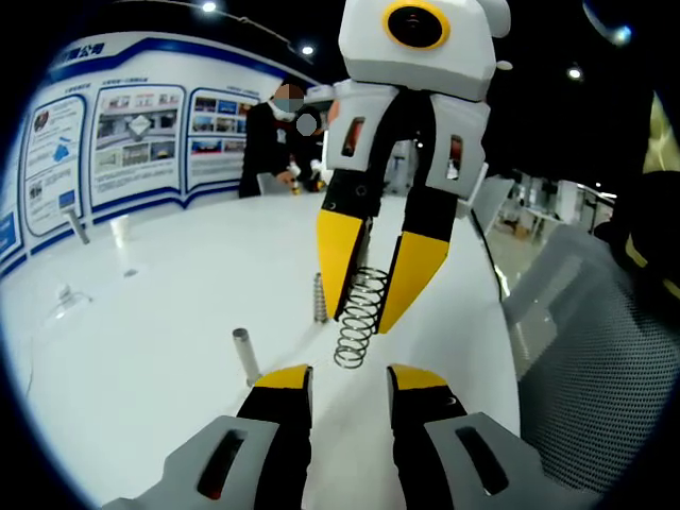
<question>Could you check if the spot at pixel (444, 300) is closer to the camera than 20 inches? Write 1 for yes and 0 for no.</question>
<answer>1</answer>
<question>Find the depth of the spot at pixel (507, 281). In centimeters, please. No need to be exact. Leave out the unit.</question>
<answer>194</answer>
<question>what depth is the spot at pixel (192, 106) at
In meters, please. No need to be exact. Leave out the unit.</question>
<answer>1.41</answer>
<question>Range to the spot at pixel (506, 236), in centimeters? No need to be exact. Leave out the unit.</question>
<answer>373</answer>
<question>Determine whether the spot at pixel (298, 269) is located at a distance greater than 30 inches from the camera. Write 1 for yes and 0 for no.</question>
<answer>0</answer>
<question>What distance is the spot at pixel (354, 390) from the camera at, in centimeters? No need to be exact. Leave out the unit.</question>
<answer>16</answer>
